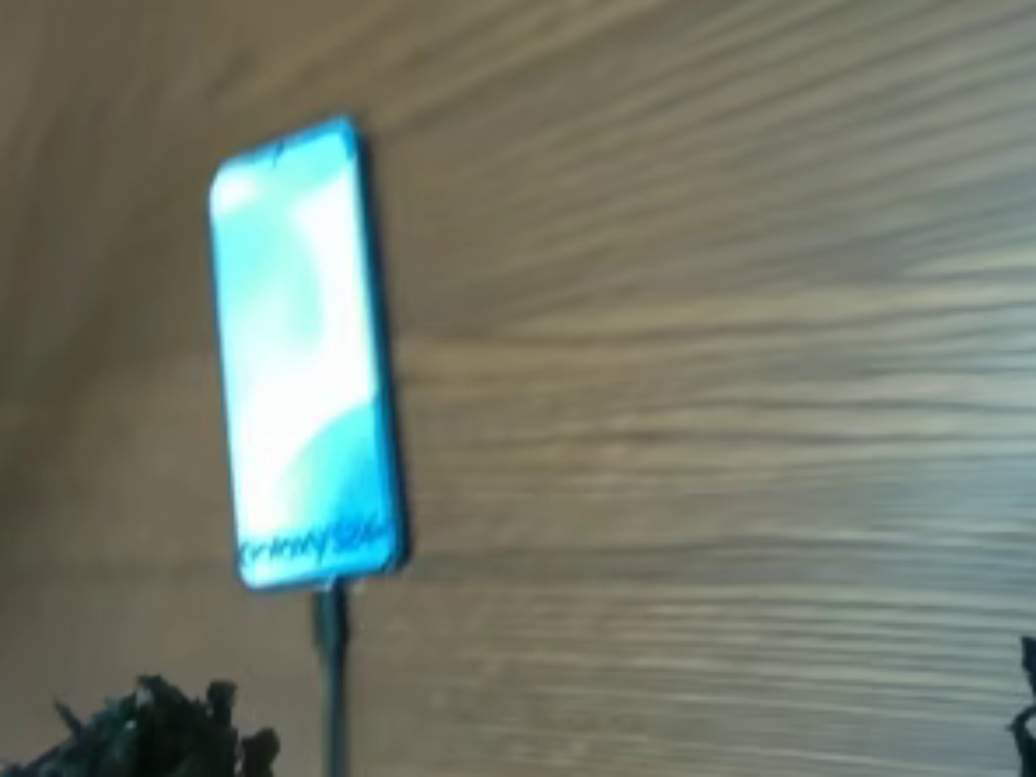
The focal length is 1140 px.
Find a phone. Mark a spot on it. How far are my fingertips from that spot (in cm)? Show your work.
Where the fingertips would meet: at (635, 751), depth ≈ 9.5 cm
Phone: at (292, 239), depth ≈ 40.9 cm
Ahead = object depth − fingertip depth = 40.9 − 9.5 = 31.4 cm
Right of the fingertips ≈ -12.4 cm
Down from the fingertips ≈ -6.9 cm
Distance = √(ahead² + right² + down²) = √(31.4² + (-12.4)² + (-6.9)²) = 34.5 cm
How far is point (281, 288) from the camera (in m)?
0.410
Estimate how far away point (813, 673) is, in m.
0.315
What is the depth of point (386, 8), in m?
0.410
